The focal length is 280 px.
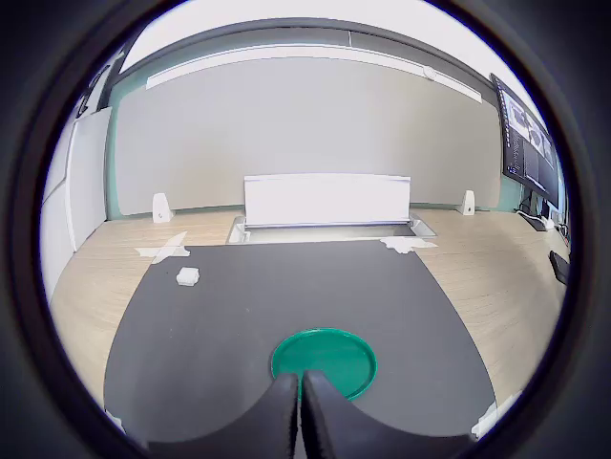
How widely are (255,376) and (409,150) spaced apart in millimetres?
464

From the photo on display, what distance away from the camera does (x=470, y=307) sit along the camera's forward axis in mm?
252

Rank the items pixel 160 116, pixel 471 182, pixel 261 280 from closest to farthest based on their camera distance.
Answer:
1. pixel 261 280
2. pixel 160 116
3. pixel 471 182

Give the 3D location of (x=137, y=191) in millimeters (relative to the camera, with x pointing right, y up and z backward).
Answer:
(-372, 99, -456)

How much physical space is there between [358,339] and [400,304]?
80 millimetres

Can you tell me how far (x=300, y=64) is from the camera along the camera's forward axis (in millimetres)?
378

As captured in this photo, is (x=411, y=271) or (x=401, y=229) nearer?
(x=411, y=271)

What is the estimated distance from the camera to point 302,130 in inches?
17.39

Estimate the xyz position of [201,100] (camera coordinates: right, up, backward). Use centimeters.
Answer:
(-19.7, 25.2, -39.2)

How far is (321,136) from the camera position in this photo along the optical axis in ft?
1.472

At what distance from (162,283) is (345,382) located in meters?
0.252

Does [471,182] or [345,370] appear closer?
[345,370]

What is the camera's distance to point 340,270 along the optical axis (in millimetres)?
337

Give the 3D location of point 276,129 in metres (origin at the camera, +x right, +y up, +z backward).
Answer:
(-0.056, 0.187, -0.437)

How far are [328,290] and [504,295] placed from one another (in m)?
0.261

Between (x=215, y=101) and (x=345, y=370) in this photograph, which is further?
(x=215, y=101)

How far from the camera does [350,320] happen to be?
25.3 cm

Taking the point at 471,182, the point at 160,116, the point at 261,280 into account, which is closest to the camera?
the point at 261,280

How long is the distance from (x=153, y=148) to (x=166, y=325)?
0.372 m

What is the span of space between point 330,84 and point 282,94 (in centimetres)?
8.8

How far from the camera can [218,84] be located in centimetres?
38.1

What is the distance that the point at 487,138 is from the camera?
1.469 ft

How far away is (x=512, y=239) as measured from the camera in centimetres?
41.6
